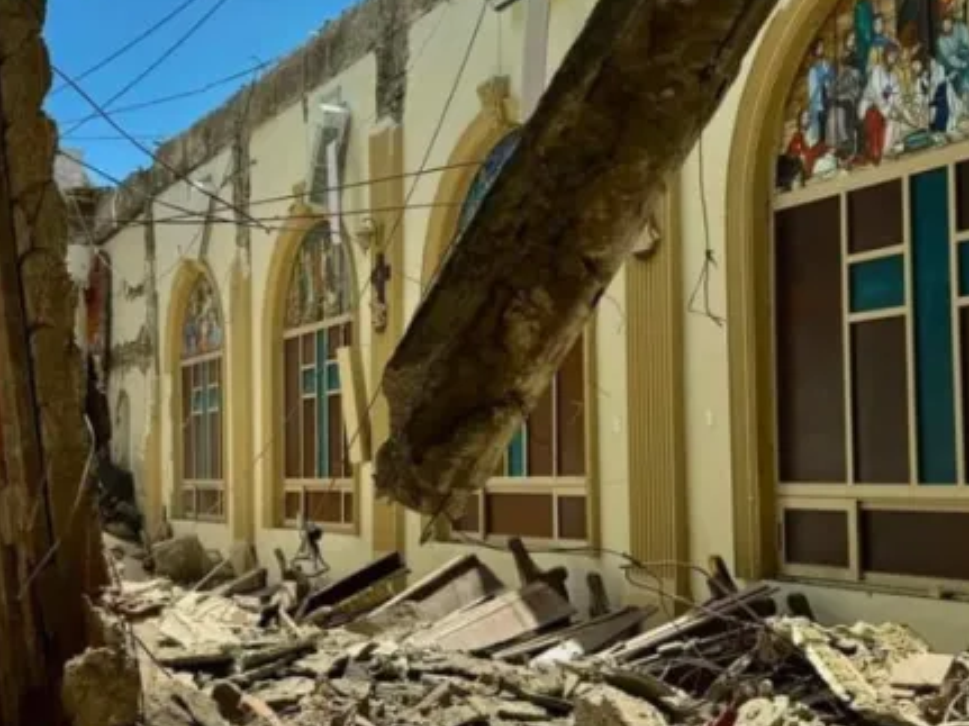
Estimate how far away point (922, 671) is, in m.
4.979
